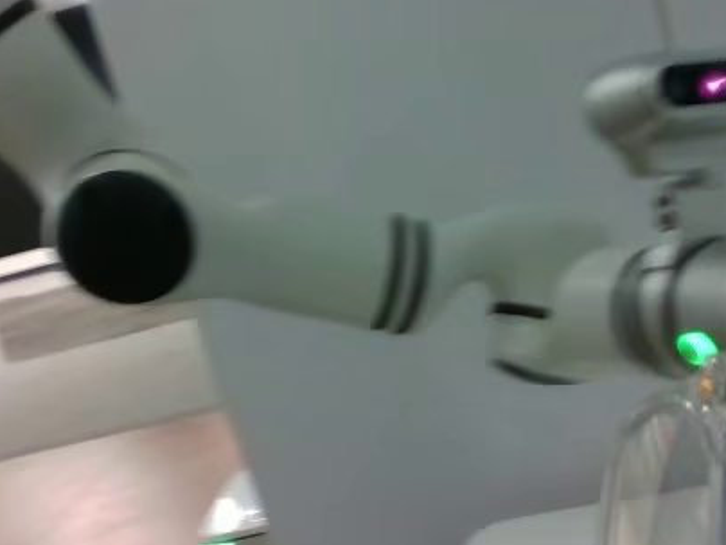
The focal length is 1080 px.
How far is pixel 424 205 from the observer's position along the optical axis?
76.9 centimetres

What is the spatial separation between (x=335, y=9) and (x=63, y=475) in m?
3.241

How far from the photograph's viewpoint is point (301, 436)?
83.9cm

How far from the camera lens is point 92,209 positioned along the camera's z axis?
1.478 ft

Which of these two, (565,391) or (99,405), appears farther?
(99,405)

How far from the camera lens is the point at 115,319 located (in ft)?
18.802

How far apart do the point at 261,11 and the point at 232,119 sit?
0.079 metres

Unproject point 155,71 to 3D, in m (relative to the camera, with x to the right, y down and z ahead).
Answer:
(-0.148, -0.144, 0.776)

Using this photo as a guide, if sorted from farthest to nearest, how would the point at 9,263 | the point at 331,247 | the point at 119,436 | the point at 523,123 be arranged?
1. the point at 9,263
2. the point at 119,436
3. the point at 523,123
4. the point at 331,247

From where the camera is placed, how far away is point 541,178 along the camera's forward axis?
75.0cm

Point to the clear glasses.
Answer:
(689, 531)

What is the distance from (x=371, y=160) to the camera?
2.515ft

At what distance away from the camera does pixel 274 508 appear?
0.863 metres

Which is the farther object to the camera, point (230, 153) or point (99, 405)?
point (99, 405)

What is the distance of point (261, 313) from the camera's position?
815 mm

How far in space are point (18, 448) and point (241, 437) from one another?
350.0 centimetres

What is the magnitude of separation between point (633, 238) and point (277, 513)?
1.149 ft

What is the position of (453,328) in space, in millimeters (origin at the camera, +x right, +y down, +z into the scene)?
(66, 41, 790)
